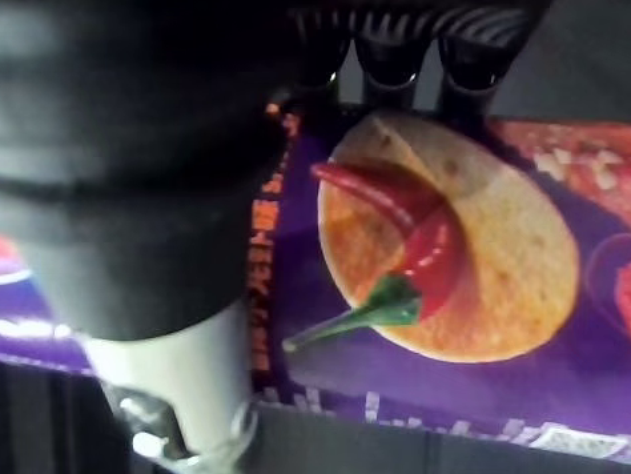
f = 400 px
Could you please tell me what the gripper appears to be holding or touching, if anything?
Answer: The gripper is over a purple printed package, but it isn't clear whether it is touching it.
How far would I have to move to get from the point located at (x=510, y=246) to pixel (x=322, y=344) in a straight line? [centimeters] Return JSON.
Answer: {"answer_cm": 4.4}
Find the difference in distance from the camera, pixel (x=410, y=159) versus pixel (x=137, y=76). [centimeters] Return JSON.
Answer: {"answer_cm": 4.5}
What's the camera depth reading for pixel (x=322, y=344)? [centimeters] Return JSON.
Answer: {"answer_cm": 8.4}
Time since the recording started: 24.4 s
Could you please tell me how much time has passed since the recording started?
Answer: 24.4 s
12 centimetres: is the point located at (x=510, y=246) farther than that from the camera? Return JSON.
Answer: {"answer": false}
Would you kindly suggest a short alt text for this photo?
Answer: Robot gripper over a purple package with chili artwork
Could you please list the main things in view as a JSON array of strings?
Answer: ["purple printed package", "picture of a red chili pepper with a green stem", "picture of a round flatbread", "black and white gripper part", "dark ridged object at the top", "dark surface"]
